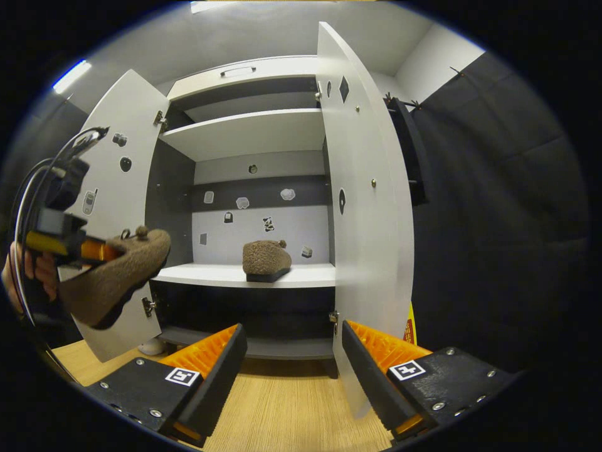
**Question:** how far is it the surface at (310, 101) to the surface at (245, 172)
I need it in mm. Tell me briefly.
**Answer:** About 383 mm.

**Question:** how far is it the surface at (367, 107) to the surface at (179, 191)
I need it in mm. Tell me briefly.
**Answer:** About 640 mm.

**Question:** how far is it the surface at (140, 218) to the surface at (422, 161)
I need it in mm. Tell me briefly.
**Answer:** About 1120 mm.

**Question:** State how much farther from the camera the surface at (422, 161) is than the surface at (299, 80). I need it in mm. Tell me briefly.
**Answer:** I'd say 356 mm.

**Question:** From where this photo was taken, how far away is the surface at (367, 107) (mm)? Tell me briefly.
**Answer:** It's 149 mm away.

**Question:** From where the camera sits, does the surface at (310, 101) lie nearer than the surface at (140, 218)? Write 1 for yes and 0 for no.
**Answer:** 0

